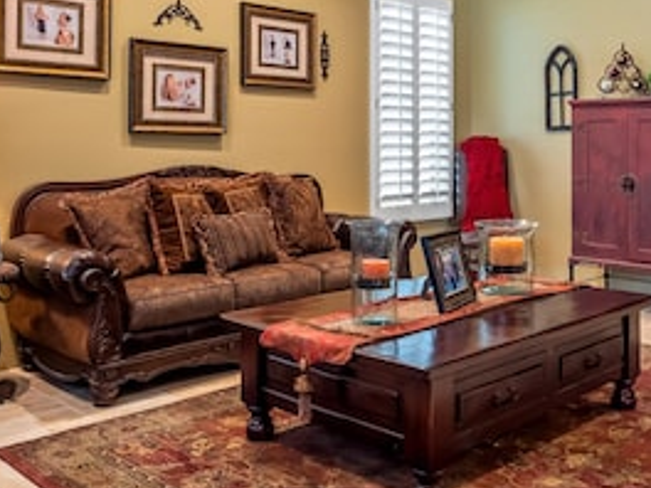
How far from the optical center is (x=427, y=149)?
22.1 ft

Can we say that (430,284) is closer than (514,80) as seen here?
Yes

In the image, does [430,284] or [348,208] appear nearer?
[430,284]

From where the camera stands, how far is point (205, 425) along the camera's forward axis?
3.65 m

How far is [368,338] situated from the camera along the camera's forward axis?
2948 millimetres

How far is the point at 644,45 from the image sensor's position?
5.85 meters

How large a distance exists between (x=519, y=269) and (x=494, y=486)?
111cm

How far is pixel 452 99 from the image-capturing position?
6.90 m

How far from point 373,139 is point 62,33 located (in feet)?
8.27

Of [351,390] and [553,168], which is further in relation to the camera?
[553,168]

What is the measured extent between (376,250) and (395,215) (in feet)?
10.7

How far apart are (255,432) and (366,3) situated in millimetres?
3783

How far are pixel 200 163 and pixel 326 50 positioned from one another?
1356 millimetres

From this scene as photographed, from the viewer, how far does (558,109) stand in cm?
652

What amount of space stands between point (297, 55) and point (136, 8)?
4.09ft

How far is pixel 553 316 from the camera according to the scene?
3222 millimetres

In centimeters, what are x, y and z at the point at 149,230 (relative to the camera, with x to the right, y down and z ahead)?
(-95, -9, 453)

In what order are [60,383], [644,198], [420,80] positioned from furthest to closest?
1. [420,80]
2. [644,198]
3. [60,383]

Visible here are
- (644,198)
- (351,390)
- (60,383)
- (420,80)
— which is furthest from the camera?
(420,80)

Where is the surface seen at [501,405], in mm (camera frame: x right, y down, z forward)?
(636, 567, 2900)

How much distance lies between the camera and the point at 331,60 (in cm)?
592

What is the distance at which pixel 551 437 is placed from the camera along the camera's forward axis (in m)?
3.31

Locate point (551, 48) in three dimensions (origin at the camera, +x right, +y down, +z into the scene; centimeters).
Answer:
(190, -165, 647)
